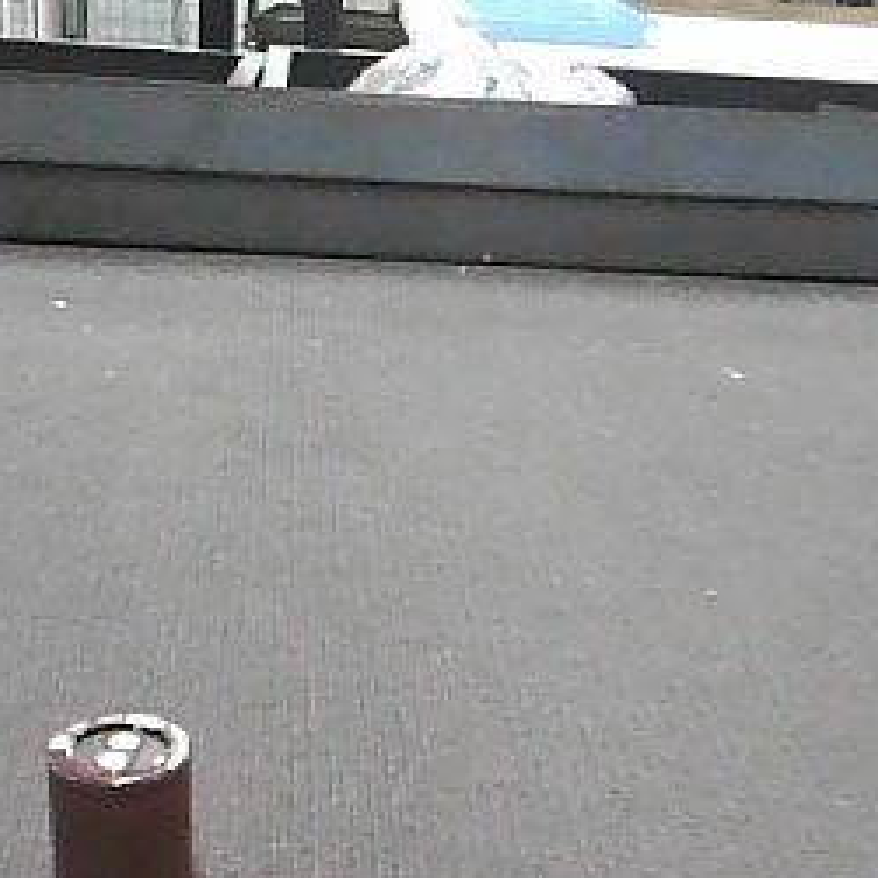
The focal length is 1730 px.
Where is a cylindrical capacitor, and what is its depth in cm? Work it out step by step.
Pixel: (120, 771)
Edge pixels: (52, 834), (189, 830)
Size in pixels = √((189 − 52)² + (834 − 830)²) = 137 px
Real size ≈ 2.9 cm
Distance from the camera = focal length × real size ÷ size in pixels = 1730 × 2.9 ÷ 137 = 36.6 cm
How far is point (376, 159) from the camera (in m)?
0.89
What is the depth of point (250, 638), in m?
0.51
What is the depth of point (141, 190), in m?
0.87
